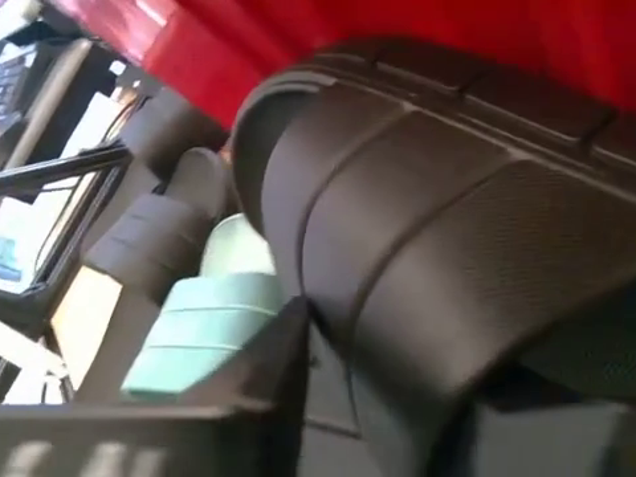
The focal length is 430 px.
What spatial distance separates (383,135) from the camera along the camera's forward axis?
9.7 centimetres

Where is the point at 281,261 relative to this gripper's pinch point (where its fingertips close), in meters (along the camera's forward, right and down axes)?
(0.006, -0.019, -0.013)

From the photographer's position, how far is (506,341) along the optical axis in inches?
2.43

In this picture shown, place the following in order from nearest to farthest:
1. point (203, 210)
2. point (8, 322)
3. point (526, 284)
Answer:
point (526, 284) → point (203, 210) → point (8, 322)

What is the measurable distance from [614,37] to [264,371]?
111 millimetres

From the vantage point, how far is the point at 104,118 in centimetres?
64.3

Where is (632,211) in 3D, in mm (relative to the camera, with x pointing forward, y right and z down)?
(67, 49, -4)

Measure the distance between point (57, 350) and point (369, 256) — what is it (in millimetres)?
490

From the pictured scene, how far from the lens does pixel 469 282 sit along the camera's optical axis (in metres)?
0.07

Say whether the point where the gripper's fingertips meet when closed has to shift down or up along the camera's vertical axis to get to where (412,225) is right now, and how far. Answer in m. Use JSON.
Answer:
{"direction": "up", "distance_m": 0.021}

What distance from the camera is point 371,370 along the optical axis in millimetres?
84

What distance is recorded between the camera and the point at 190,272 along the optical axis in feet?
1.01

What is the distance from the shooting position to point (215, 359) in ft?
0.69

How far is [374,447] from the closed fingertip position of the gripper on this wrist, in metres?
0.03

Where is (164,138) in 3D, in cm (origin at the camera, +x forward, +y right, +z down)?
(37.5, -13.4, -8.8)

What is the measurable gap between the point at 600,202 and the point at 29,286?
594 mm

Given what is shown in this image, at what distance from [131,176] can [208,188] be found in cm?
19.7

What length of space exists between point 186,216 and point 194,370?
0.14 meters

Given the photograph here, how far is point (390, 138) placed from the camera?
0.10 m

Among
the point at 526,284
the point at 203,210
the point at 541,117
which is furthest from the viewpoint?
the point at 203,210

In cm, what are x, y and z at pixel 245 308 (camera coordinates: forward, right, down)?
(22.4, -3.8, 3.6)

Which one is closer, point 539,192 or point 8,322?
point 539,192

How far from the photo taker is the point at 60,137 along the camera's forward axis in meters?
0.68

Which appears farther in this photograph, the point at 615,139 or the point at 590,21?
the point at 590,21

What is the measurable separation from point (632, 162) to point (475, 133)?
0.089 feet

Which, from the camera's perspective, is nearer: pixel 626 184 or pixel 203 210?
pixel 626 184

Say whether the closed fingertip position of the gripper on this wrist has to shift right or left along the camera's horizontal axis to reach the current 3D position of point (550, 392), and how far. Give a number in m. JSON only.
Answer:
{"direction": "right", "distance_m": 0.023}
